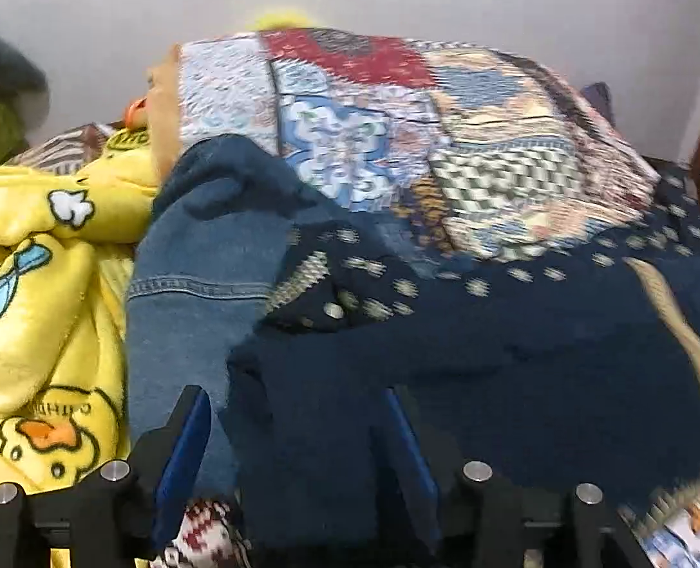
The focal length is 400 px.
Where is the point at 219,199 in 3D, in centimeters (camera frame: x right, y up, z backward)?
(-8.8, 5.9, -25.7)

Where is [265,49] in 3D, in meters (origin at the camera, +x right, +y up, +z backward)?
(-0.091, 0.280, -0.401)

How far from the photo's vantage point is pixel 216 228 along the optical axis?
0.252m

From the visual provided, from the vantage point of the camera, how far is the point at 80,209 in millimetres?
215

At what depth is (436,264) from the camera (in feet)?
0.979

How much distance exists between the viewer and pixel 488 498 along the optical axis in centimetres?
6.8

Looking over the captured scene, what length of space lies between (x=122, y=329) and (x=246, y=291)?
0.094 m

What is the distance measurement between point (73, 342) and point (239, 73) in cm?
31.4

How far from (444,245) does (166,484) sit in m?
0.291

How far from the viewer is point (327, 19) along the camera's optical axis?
1.000 meters

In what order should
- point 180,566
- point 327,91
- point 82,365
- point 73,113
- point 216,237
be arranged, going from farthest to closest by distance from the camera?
point 73,113
point 327,91
point 216,237
point 82,365
point 180,566

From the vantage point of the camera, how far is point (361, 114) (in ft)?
1.318

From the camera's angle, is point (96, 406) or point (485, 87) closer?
point (96, 406)

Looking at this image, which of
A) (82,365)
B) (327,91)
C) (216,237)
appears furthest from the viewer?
(327,91)

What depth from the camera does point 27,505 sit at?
0.169 ft

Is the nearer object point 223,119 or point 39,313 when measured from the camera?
point 39,313

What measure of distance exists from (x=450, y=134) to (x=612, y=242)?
0.749 ft

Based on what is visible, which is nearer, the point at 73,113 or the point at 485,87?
the point at 485,87

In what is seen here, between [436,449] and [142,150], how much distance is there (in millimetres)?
335

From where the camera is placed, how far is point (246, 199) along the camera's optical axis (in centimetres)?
26.8

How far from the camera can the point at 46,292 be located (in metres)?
0.181

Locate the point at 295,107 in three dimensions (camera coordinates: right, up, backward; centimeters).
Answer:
(-5.1, 18.2, -37.4)

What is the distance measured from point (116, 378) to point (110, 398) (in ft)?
0.047
